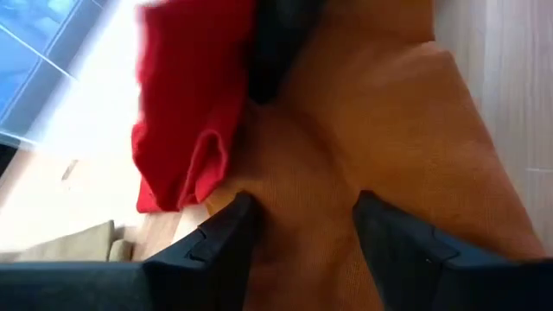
The left/right displacement of the rust-orange towel at pixel [380, 147] relative to the tool tip is three centimetres right.
The distance from the camera to the rust-orange towel at pixel [380, 147] is eleven centimetres.
